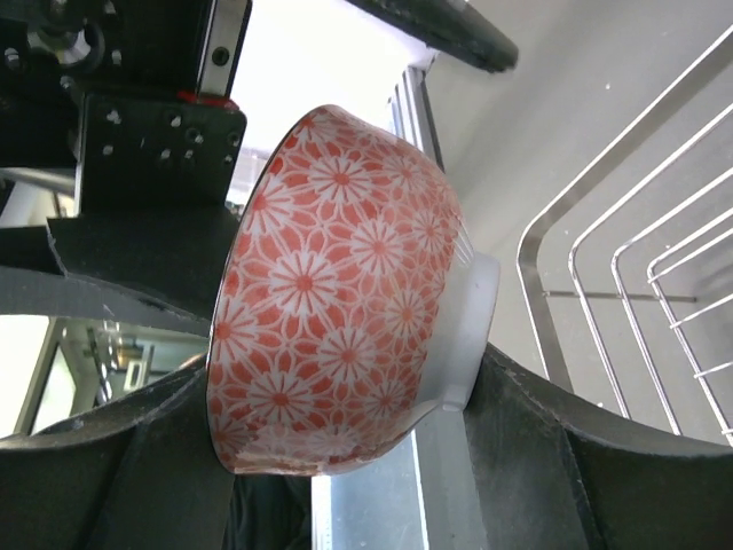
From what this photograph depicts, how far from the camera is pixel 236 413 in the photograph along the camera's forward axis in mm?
97

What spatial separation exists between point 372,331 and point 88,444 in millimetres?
54

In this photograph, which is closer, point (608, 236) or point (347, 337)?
point (347, 337)

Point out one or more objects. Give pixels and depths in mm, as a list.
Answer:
- pinkish-red bowl (338, 298): 94 mm

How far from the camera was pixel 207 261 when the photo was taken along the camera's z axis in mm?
138

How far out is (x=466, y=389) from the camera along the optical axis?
0.374ft

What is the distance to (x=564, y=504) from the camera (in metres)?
0.067

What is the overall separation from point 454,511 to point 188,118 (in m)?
0.465

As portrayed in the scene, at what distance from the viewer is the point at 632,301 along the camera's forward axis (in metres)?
0.312

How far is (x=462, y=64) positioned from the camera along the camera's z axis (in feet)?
1.961

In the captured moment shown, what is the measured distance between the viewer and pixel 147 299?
0.119 meters

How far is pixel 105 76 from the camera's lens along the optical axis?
126 mm

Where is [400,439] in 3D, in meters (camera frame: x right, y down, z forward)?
(0.009, 0.042, 0.116)

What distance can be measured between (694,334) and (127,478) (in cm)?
31.0

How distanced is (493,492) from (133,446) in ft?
0.253

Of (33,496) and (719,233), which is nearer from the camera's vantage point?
(33,496)

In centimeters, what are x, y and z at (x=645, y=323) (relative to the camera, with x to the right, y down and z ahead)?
(18.9, 3.0, 30.1)

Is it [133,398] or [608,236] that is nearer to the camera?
[133,398]
